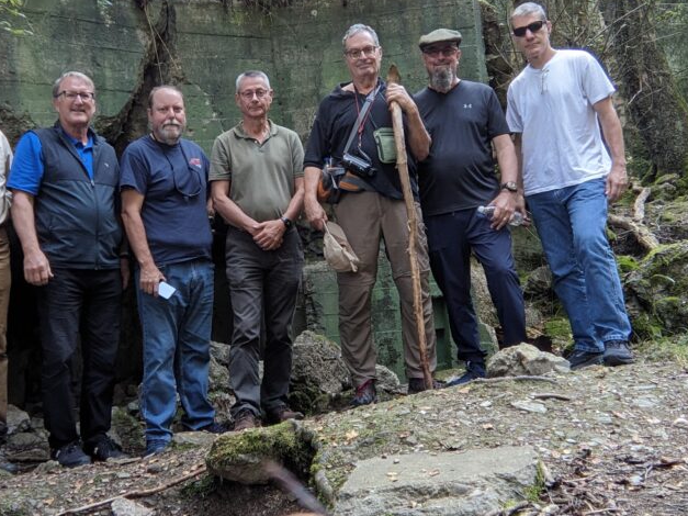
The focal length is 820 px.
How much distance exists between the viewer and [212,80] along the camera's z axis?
687 centimetres

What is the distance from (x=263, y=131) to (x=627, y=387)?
9.22 ft

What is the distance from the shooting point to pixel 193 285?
206 inches

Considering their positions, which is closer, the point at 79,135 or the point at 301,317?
the point at 79,135

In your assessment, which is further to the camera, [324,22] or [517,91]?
[324,22]

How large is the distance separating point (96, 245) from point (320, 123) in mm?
1703

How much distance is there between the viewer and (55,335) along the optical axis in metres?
4.87

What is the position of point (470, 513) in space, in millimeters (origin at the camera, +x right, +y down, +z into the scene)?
(424, 863, 2826)

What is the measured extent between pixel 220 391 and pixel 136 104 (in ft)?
8.00

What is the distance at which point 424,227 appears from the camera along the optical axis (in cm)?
555

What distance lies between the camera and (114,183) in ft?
17.2

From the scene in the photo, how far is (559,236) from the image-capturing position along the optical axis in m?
5.49

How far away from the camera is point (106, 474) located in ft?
13.4

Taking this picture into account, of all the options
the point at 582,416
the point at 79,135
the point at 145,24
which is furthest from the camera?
the point at 145,24

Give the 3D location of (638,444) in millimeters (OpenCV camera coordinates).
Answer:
(1228, 778, 3540)

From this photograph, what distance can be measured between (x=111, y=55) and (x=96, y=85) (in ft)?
0.97

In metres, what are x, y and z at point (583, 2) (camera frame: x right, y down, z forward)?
(2.77, -2.97, 9.62)

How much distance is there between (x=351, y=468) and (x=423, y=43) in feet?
10.4

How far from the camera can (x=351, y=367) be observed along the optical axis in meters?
5.42

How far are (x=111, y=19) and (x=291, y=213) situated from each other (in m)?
2.42

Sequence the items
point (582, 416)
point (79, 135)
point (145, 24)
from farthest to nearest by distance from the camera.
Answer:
point (145, 24), point (79, 135), point (582, 416)

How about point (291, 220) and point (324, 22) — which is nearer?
point (291, 220)

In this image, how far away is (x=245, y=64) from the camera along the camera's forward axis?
704 cm
